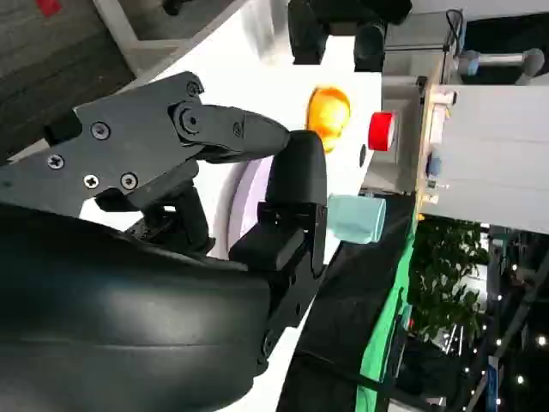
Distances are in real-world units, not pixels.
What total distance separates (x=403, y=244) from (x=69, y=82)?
1.134m

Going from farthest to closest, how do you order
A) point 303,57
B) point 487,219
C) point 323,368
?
point 487,219, point 323,368, point 303,57

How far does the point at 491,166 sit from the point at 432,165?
0.383m

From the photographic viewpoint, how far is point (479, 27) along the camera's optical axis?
7.831 ft

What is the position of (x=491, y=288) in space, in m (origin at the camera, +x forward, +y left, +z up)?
(4.500, -2.920, -1.083)

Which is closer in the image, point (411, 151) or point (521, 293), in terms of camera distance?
point (411, 151)

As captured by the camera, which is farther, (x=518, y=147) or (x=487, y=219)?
(x=487, y=219)

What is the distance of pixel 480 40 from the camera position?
2.414 m

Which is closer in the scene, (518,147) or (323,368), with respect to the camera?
(323,368)

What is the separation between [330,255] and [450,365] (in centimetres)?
337.9

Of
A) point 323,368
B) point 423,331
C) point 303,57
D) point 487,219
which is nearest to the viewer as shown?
point 303,57

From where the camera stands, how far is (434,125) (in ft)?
6.682

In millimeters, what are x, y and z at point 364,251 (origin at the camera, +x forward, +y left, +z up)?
(1184, -314, -149)

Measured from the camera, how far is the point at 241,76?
298mm

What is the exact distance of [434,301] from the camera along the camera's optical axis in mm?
4152

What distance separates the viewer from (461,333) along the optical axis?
14.219 ft

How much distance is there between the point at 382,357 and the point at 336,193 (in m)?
0.726

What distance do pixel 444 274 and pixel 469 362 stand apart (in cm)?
142.7

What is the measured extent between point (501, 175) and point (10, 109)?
2583mm

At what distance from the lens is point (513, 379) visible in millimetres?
4302

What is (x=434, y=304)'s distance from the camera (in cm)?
414.8

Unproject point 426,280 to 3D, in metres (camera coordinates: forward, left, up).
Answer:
(4.159, -1.886, -0.889)

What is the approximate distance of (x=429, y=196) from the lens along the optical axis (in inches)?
96.27
